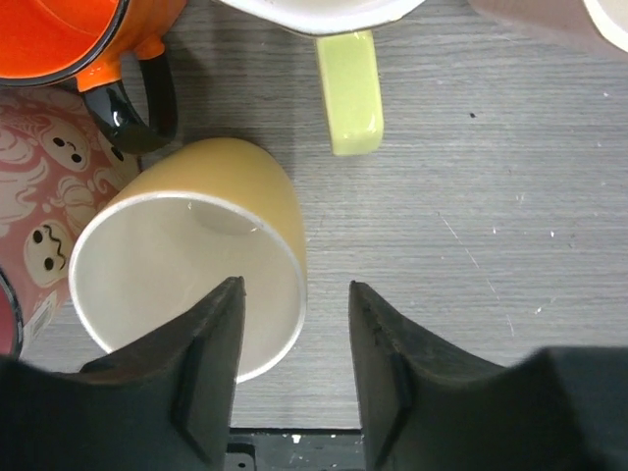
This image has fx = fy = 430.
For the yellow cup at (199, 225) to come early in a sideways sweep across the picture, which side should the sweep start on, right or left? left
Pulled directly away from the camera, would the yellow cup lead the way ahead of the black handle at (135, 137)? yes
Imagine showing someone this image flipped left-to-right; which object would they see farther right, the ghost-print pink mug or the yellow-green handle at (346, 59)? the ghost-print pink mug
With fake shallow focus locked on the nearest part of the scene, which of the yellow-green handle at (346, 59) or the yellow cup would look softer? the yellow cup
Someone behind the camera has a finger on the black handle at (135, 137). Should I tell them to slide it left or right to reach the ghost-print pink mug? left
From the camera's view, to catch the yellow-green handle at (346, 59) before it topples sideways into the yellow cup, put the support on its right or left side? left
